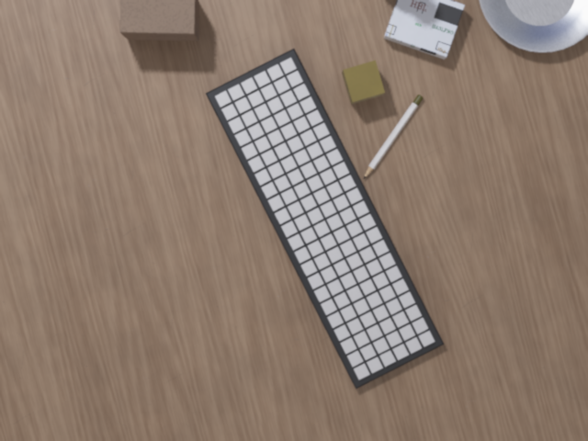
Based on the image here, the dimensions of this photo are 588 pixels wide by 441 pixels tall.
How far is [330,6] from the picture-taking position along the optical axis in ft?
5.549

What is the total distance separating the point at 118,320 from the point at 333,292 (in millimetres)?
286

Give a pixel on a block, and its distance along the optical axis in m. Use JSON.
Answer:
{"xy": [363, 82], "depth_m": 1.650}

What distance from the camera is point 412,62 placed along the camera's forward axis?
1.693m

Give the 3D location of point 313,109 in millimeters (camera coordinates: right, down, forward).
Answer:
(26, -144, 1680)

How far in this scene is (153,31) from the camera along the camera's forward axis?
5.302 feet

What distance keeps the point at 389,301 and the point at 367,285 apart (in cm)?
3.5

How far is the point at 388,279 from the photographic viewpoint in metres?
1.684

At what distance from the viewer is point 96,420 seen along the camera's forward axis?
5.583ft

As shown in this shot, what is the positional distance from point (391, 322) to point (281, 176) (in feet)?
0.783

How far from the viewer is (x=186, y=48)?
5.552 ft

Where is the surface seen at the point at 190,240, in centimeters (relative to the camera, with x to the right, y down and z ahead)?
(-13.6, 2.6, 169.7)

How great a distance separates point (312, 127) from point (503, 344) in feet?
1.249

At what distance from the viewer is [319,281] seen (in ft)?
5.516

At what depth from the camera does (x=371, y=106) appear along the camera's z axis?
5.557ft

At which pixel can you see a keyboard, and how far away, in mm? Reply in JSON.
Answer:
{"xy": [324, 218], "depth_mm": 1683}
